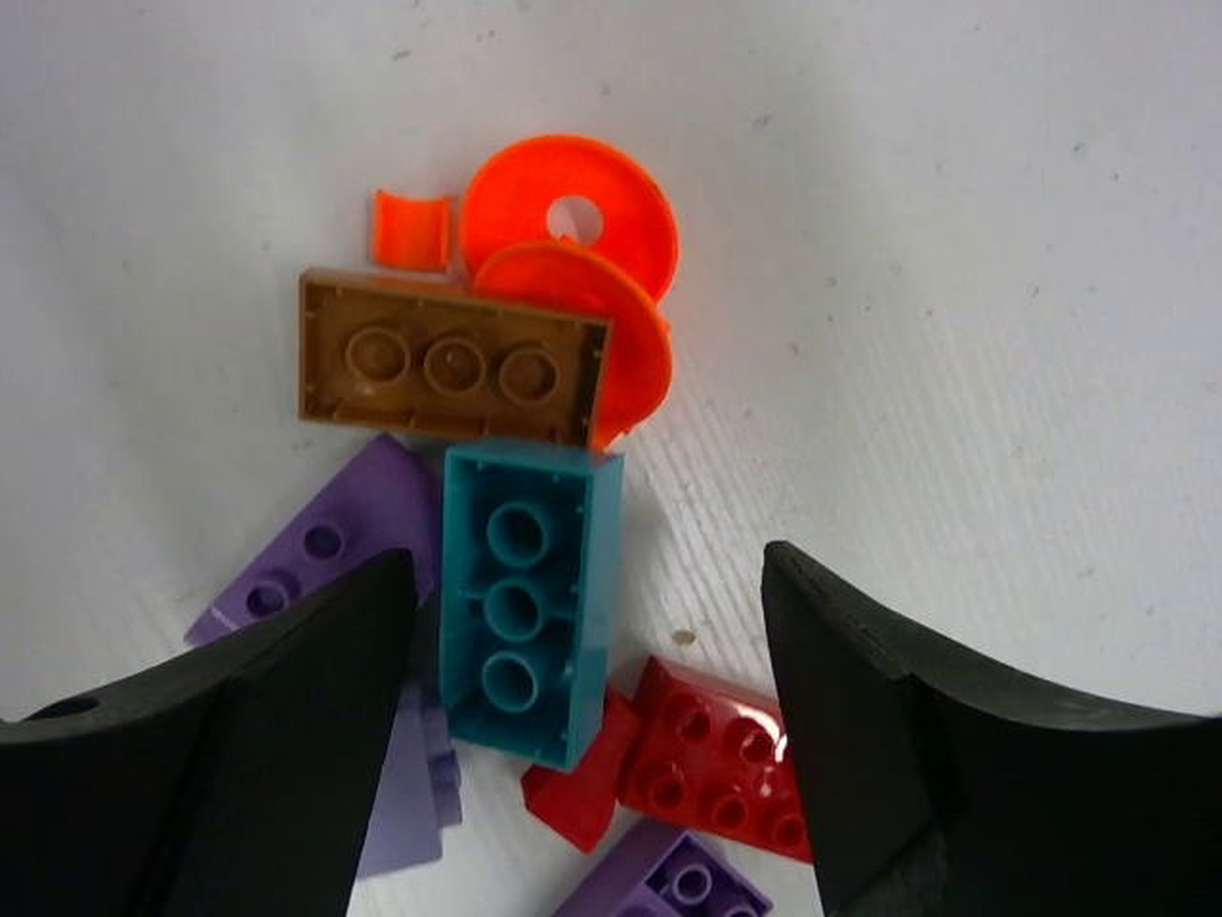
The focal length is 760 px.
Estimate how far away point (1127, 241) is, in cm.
21.2
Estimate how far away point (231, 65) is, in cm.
16.3
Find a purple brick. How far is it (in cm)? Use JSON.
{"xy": [659, 874], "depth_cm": 17.8}
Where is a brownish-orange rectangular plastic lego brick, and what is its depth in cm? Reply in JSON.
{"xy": [401, 354], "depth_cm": 16.0}
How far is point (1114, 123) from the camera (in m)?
0.209
